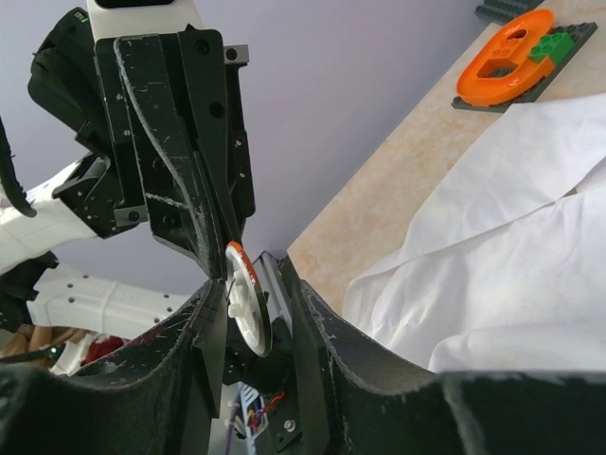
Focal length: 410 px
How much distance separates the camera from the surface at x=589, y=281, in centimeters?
~33.8 centimeters

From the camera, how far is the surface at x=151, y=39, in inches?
~7.4 inches

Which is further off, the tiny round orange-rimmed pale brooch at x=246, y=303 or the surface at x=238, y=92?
The surface at x=238, y=92

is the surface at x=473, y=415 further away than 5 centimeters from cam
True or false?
False

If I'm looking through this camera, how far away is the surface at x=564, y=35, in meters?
~0.499 meters

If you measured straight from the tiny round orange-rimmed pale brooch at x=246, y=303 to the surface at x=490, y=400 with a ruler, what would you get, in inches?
~4.7 inches

